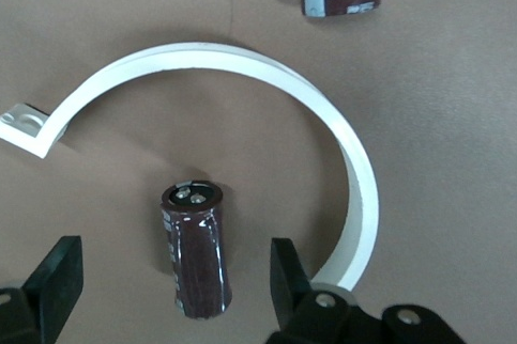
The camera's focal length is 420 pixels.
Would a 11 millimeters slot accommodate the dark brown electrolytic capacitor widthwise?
Nope.

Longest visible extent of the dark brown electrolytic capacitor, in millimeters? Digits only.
66

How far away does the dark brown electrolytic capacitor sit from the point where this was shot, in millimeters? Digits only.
188

